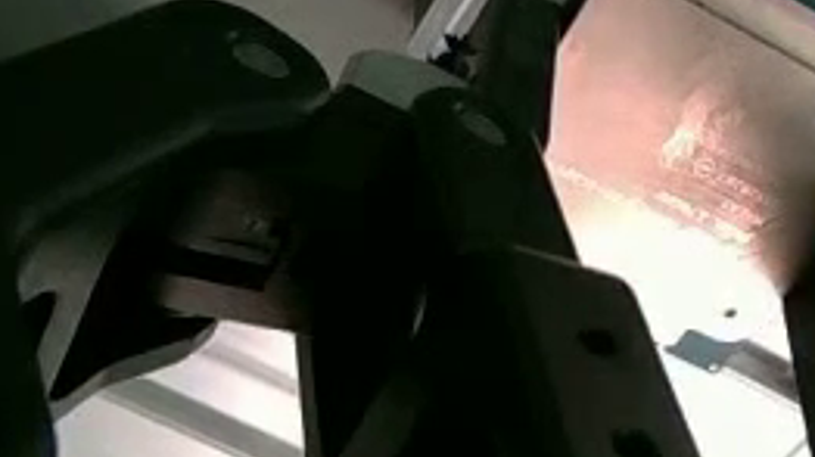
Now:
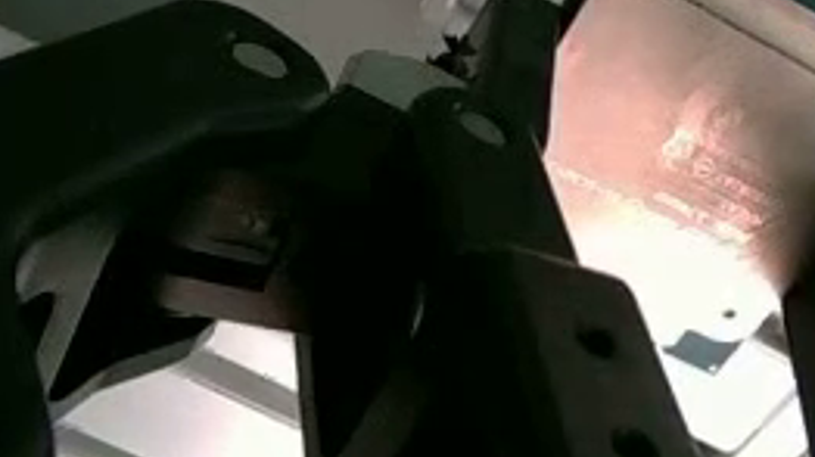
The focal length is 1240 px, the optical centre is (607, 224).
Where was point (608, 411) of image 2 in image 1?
on the gripper
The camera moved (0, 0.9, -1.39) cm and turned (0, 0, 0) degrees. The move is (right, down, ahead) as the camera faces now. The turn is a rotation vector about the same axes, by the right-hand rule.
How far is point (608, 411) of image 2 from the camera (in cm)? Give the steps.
Match in image 1: it moves with the camera, so can't triangulate
Depth ≈ 8.1 cm
